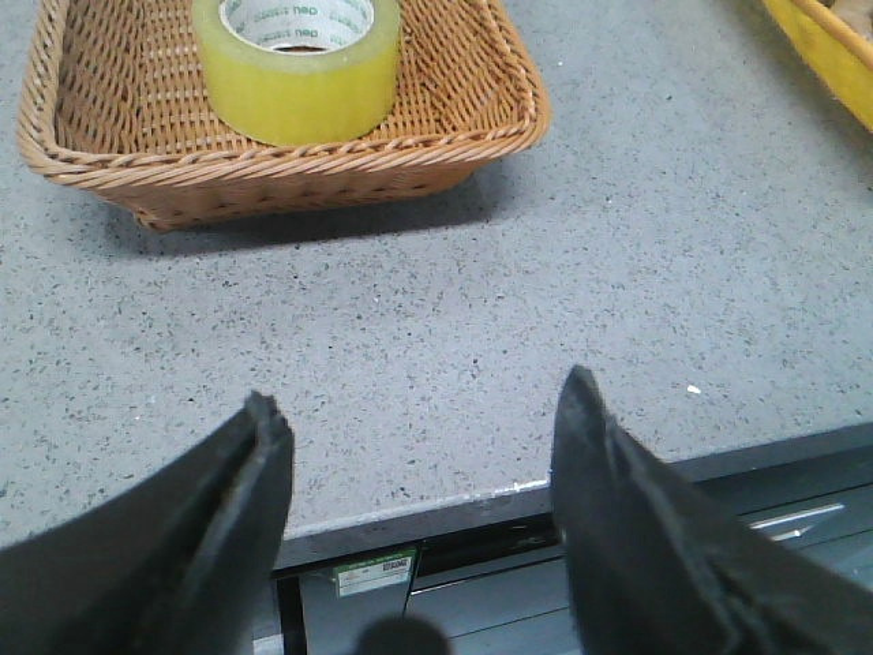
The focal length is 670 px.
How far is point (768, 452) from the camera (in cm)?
31.3
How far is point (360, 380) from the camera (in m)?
0.305
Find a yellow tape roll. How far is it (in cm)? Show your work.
Position in the image: (298, 71)
Edge pixels: (203, 72), (396, 72)
Size in pixels = 396 - 203 = 193 px
True size ≈ 10.2 cm
Depth = focal length * true size / size in pixels = 670 * 10.2 / 193 = 35.4 cm
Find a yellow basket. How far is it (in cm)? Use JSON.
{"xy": [825, 41], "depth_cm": 42.6}
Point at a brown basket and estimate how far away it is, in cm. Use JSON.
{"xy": [119, 123], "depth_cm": 36.1}
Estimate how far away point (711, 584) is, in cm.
7.0
